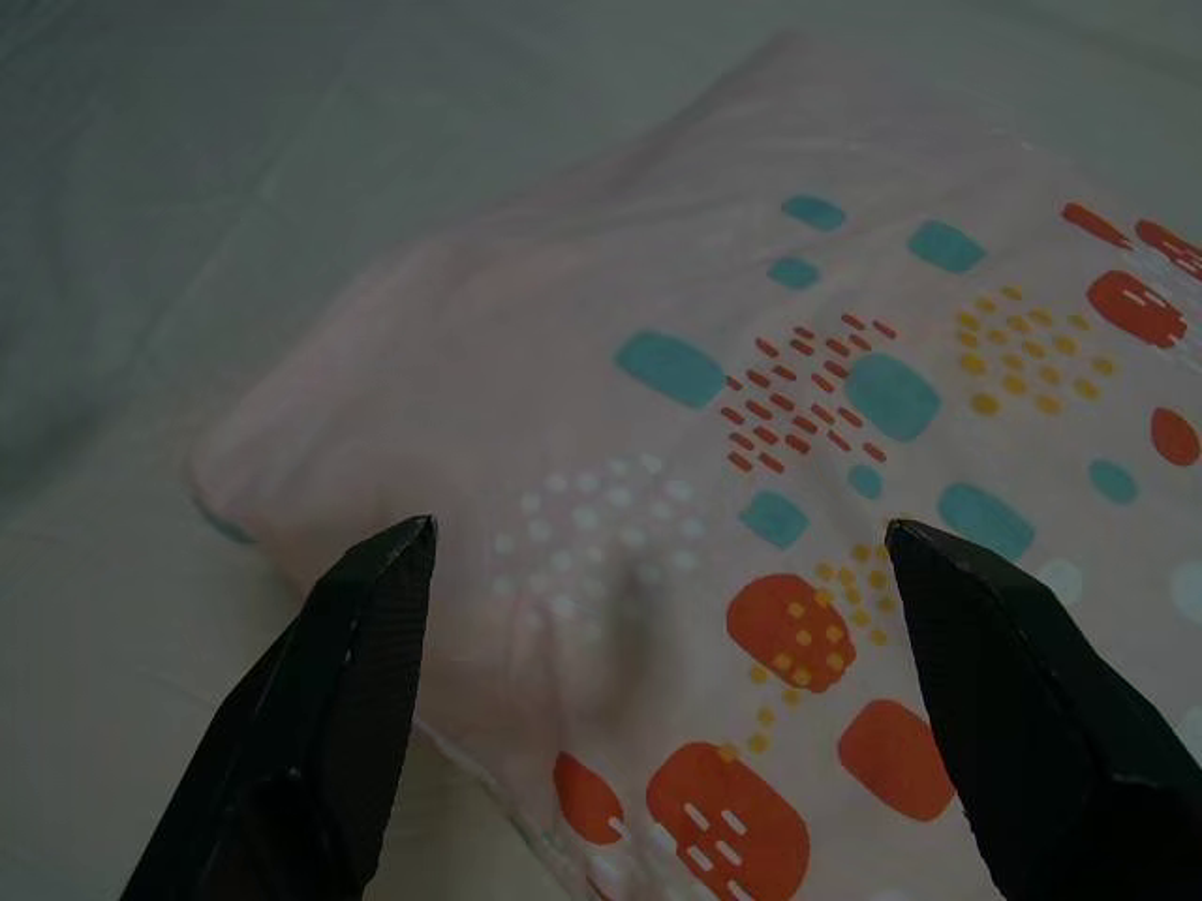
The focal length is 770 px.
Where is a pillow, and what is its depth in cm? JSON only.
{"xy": [829, 310], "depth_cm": 27.3}
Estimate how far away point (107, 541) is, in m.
0.36
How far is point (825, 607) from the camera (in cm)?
22.7
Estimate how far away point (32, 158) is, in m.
0.52
